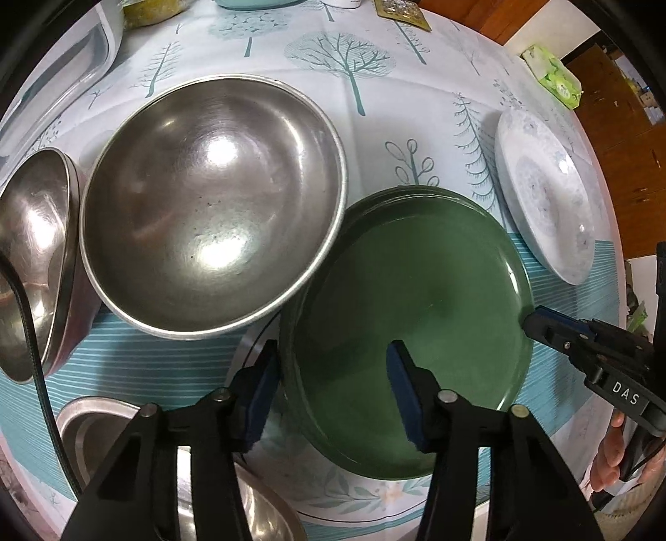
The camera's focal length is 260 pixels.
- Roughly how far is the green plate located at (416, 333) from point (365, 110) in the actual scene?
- Around 15.3 centimetres
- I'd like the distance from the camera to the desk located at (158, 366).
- Around 11.5 centimetres
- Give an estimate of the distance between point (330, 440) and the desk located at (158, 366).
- Around 10.3 centimetres
